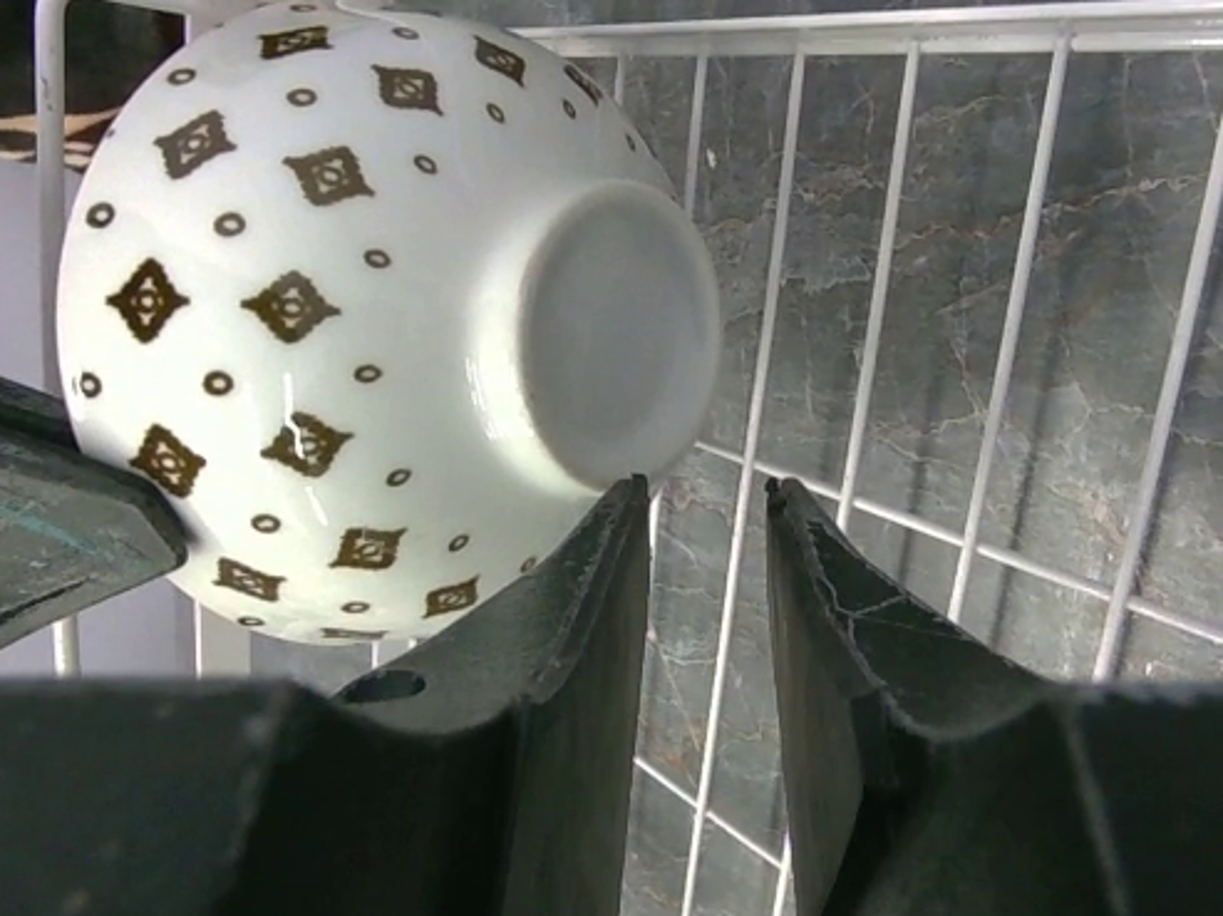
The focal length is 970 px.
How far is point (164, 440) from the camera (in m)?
0.130
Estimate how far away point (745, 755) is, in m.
0.275
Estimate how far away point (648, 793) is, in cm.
30.7
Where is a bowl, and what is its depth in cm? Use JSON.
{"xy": [388, 296], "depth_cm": 12.6}
